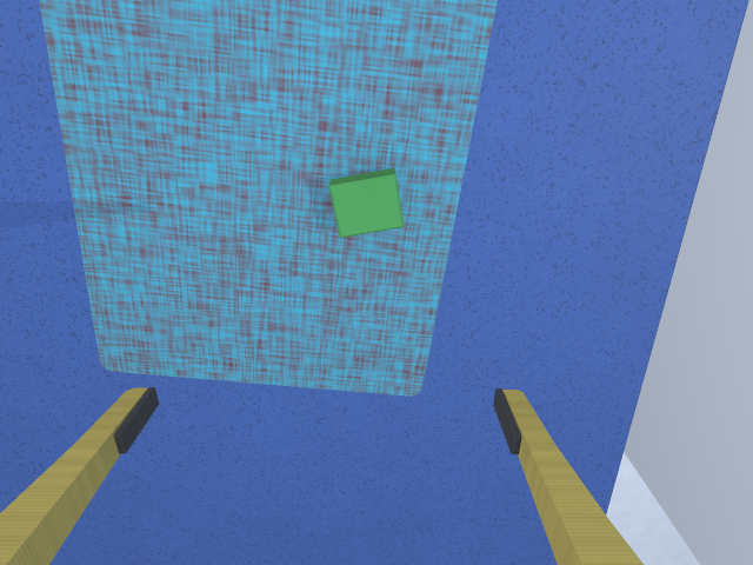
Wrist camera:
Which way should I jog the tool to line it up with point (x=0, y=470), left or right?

Left

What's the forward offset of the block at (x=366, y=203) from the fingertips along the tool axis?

170mm

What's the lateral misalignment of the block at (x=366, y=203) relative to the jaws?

Right by 6mm

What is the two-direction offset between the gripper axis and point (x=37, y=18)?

Left by 163mm, up by 92mm

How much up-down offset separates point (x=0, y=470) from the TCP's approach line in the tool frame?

Down by 221mm

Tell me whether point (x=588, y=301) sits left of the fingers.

No

